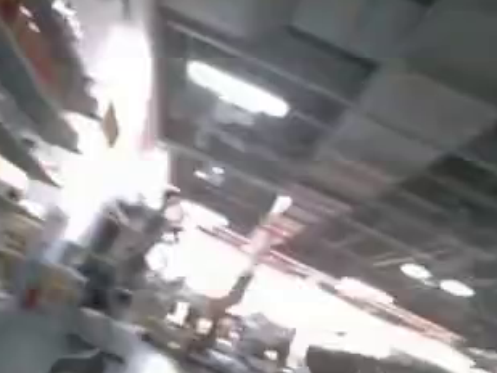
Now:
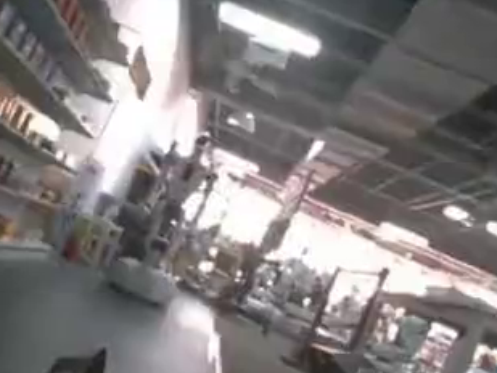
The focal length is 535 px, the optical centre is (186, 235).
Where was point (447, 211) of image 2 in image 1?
[408, 269]
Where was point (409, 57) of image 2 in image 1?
[369, 121]
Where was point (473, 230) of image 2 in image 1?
[433, 288]
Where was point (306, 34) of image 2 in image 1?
[272, 95]
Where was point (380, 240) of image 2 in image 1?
[343, 295]
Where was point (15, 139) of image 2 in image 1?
out of view
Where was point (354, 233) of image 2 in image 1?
[318, 288]
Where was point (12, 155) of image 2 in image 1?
out of view
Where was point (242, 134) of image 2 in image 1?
[210, 187]
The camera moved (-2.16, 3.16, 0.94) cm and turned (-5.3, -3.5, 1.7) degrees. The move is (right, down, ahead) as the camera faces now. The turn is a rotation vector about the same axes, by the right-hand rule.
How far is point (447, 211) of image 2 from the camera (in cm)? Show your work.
In image 1: (408, 269)
Lens distortion: small
With the camera's turn undone = (408, 269) rotated by (5.3, 3.5, -1.7) degrees = (447, 212)
Shift in y = 212 - 211 = 1 px, too small to triangulate
Estimated depth ≈ 761.4 cm
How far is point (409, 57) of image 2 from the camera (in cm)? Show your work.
In image 1: (369, 121)
Lens distortion: small
With the camera's turn undone = (369, 121) rotated by (5.3, 3.5, -1.7) degrees = (407, 58)
Shift in x = 407 - 409 = -2 px, too small to triangulate
Estimated depth ≈ 498.8 cm
